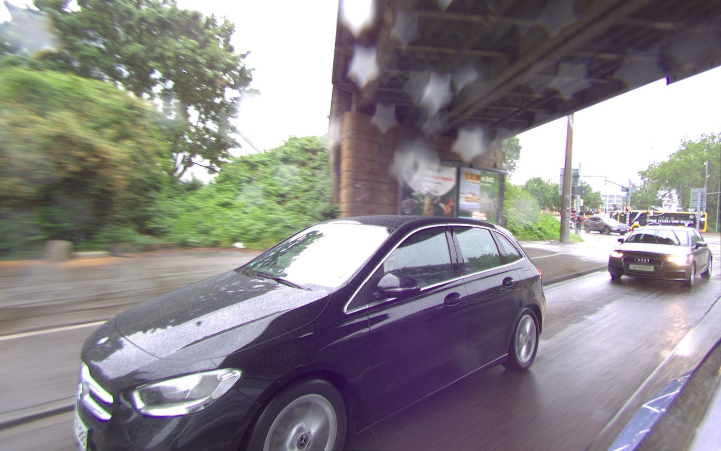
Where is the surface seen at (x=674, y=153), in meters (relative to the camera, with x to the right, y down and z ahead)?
(60.41, -12.28, 70.73)

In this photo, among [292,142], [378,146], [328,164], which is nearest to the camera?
[378,146]

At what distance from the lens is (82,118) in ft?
34.5

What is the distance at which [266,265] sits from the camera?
3551mm

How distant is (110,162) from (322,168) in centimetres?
1173

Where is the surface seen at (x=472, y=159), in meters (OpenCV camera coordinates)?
(5.56, -2.82, 17.71)

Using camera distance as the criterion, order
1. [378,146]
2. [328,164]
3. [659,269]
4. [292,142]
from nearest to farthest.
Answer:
[659,269]
[378,146]
[328,164]
[292,142]

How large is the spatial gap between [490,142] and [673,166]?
6393 centimetres

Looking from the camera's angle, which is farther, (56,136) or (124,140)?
(124,140)

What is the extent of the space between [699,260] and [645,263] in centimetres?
131

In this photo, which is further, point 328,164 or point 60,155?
point 328,164

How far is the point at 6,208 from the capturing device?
831 cm

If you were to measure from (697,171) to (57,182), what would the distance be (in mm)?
82341

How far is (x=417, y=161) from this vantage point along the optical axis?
14947mm

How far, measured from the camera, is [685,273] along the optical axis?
8.56 meters

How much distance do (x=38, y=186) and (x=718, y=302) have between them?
1429 centimetres

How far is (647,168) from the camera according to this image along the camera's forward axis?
226 feet

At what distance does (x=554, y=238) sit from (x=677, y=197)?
60688 millimetres

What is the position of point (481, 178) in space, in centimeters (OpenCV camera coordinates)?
(609, -199, 1801)

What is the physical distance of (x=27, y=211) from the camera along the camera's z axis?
28.1ft

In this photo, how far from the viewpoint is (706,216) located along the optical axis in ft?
178

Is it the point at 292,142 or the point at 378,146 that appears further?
the point at 292,142

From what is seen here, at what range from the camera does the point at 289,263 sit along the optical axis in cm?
364
